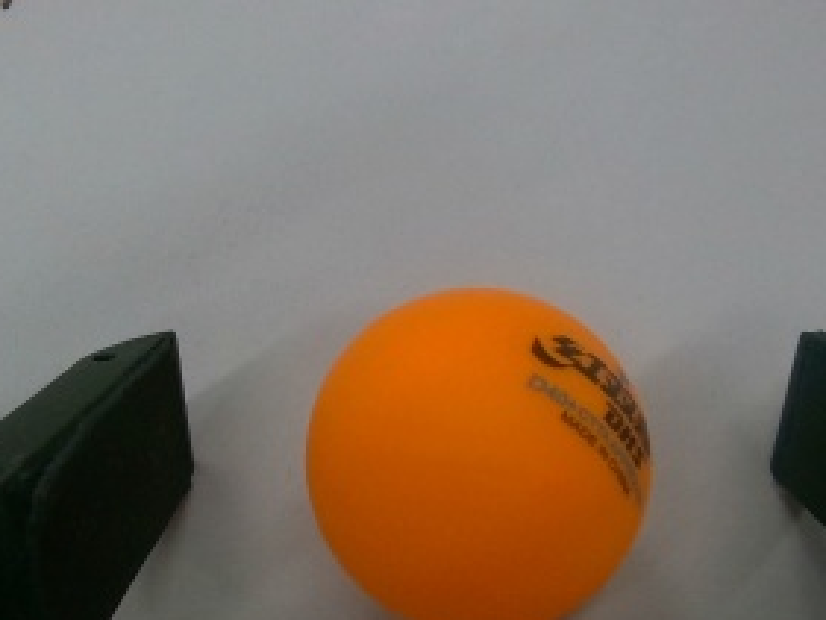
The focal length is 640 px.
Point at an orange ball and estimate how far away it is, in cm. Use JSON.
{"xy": [477, 439], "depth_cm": 6.1}
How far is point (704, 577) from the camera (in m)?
0.089
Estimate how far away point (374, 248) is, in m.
0.114
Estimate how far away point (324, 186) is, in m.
0.120
